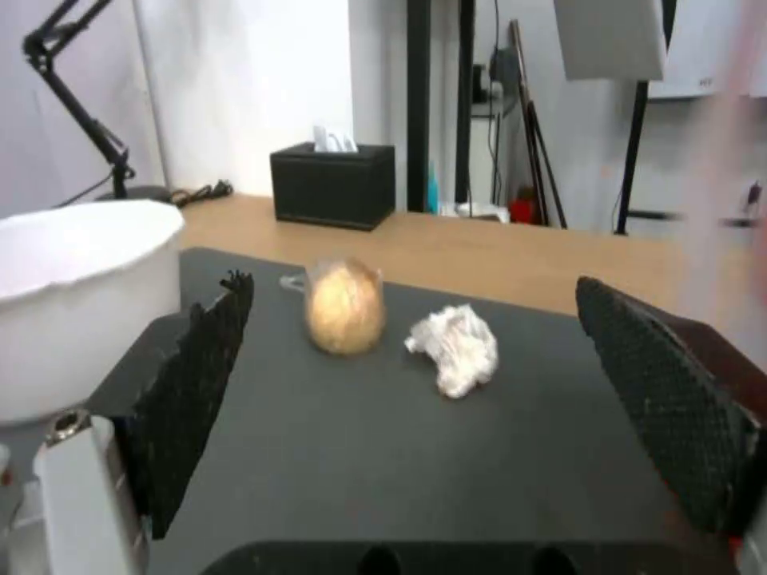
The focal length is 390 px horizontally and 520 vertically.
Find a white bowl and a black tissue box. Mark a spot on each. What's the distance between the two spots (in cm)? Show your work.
White bowl: pixel (65, 308), depth ~ 29.4 cm
Black tissue box: pixel (328, 188), depth ~ 67.7 cm
Gap in the image plane ~ 20.3 cm
Depth gap = 67.7 - 29.4 = 38.3 cm
Straight-line distance = sqrt(gap in the image plane**2 + depth gap**2) = sqrt(20.3**2 + 38.3**2) = 43.3 cm
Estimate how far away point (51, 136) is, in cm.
104.5
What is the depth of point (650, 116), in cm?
238.9
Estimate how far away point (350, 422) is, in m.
0.313
